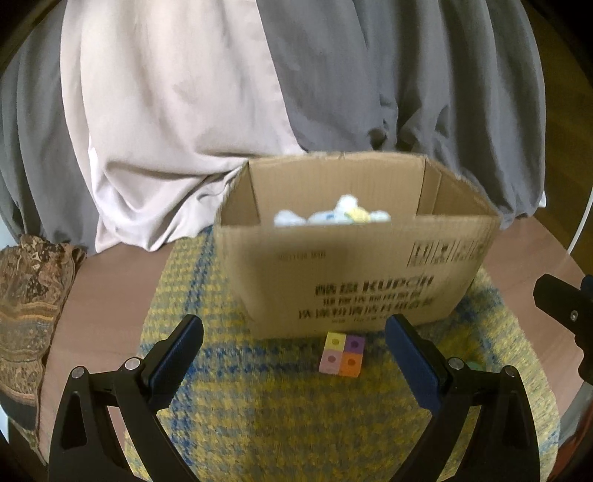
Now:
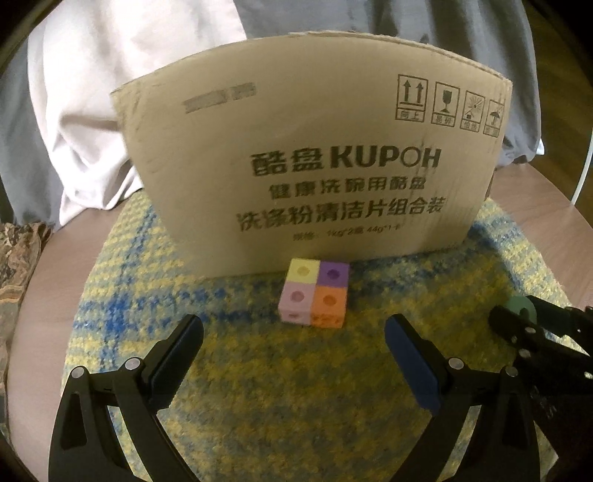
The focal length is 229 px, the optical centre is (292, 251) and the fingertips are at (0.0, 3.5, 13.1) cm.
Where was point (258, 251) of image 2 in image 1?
[306, 327]
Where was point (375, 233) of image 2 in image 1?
[384, 319]
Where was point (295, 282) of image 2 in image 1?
[330, 349]
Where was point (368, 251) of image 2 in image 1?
[378, 327]
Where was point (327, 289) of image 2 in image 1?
[350, 355]
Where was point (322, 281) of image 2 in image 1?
[347, 349]
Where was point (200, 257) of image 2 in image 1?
[265, 328]
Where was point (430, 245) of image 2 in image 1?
[423, 320]
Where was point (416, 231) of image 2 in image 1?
[413, 315]
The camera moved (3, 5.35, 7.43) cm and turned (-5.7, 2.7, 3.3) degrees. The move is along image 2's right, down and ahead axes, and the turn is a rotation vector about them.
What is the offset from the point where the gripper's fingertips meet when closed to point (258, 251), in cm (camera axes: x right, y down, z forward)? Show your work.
Match in image 1: (306, 327)
Lens distortion: too large to triangulate
Depth ≈ 15.0 cm
Right of the camera = (x - centre x) × depth / focal length = (258 - 292) × 15.0 / 229 = -2.2 cm
Down from the camera = (y - centre y) × depth / focal length = (251 - 251) × 15.0 / 229 = 0.0 cm
From the fingertips = (right, down, depth) - fingertips = (-2.2, 0.0, 15.0) - (0.0, 3.5, 13.1) = (-2.2, -3.5, 1.9) cm
If I closed now, would that point be between the fingertips? no
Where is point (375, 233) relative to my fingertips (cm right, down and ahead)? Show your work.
Match in image 1: (384, 319)
Lens distortion: too large to triangulate
Depth ≈ 14.5 cm
Right of the camera ≈ 5.5 cm
Down from the camera ≈ -1.2 cm
From the fingertips = (right, down, depth) - fingertips = (5.5, -1.2, 14.5) - (0.0, 3.5, 13.1) = (5.5, -4.7, 1.4) cm
If I closed now, would that point be between the fingertips? no
